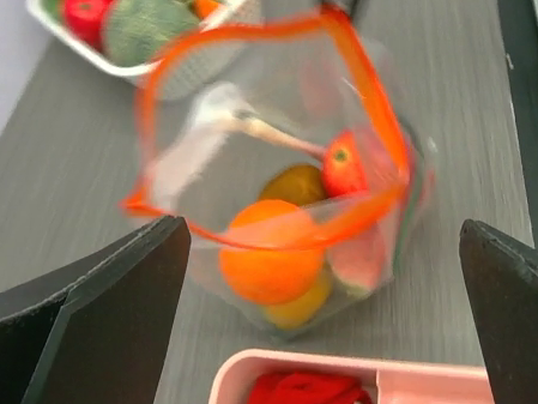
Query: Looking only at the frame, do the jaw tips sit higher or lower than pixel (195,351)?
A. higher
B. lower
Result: A
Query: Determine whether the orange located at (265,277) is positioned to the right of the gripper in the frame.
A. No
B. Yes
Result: A
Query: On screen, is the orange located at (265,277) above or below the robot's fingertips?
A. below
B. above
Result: A
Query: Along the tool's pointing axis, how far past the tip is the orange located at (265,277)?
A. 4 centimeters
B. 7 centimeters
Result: B
